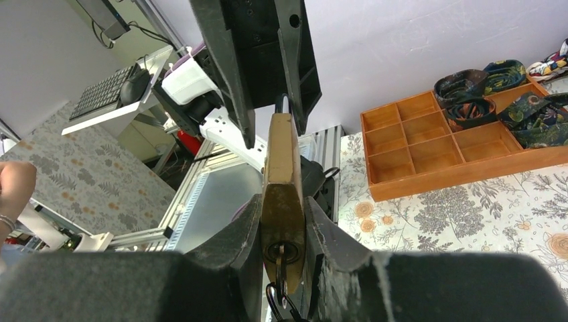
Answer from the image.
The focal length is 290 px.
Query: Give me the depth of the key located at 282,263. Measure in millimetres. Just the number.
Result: 101
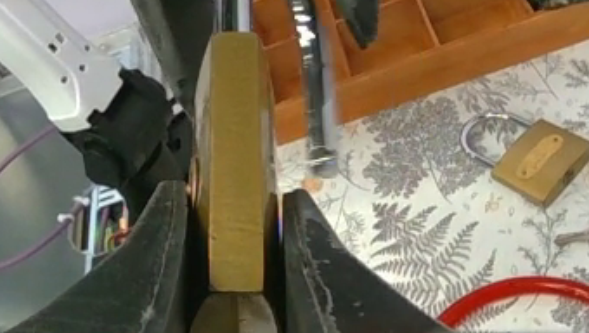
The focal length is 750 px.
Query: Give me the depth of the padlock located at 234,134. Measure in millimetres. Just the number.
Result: 123
